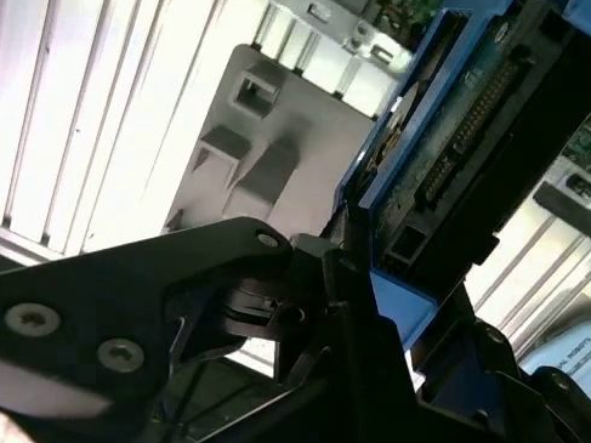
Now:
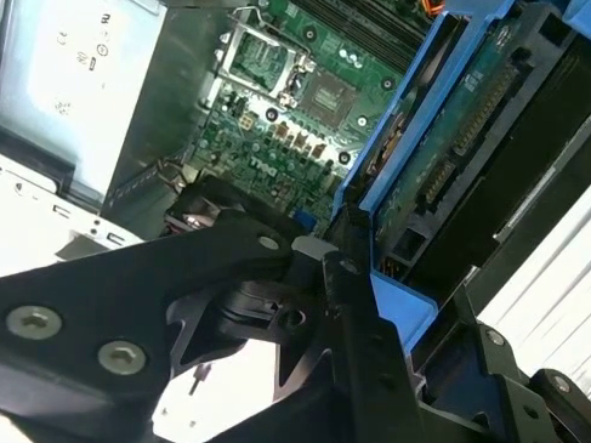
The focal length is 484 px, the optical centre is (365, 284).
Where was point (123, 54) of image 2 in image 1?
out of view
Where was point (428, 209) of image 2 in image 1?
moved
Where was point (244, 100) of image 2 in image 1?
out of view
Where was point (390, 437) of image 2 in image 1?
on the gripper
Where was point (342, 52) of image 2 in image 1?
out of view
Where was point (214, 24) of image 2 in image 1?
out of view
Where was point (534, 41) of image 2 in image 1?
moved
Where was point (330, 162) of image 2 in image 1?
hidden
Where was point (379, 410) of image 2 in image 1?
on the gripper
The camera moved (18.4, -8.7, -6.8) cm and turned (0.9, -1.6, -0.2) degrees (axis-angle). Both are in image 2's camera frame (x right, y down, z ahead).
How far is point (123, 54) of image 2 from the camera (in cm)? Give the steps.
In image 1: out of view, so can't triangulate
Depth: about 27.7 cm
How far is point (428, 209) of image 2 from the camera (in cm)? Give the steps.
In image 1: it moved, so can't triangulate
Depth: about 12.4 cm
